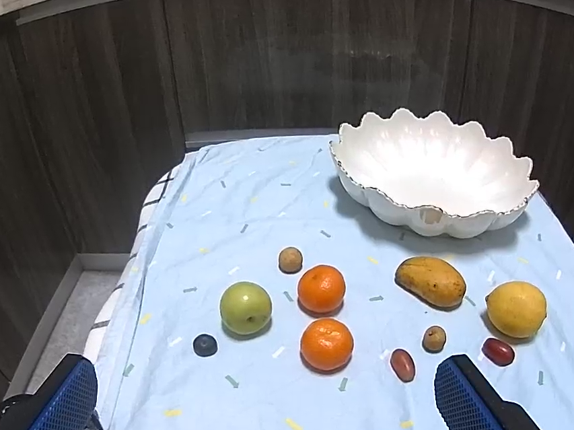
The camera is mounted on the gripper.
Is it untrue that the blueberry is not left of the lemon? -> yes
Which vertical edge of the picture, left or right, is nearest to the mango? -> right
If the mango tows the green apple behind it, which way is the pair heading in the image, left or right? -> right
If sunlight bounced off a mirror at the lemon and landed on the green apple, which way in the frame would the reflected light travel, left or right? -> left
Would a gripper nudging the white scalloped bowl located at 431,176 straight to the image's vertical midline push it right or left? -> left
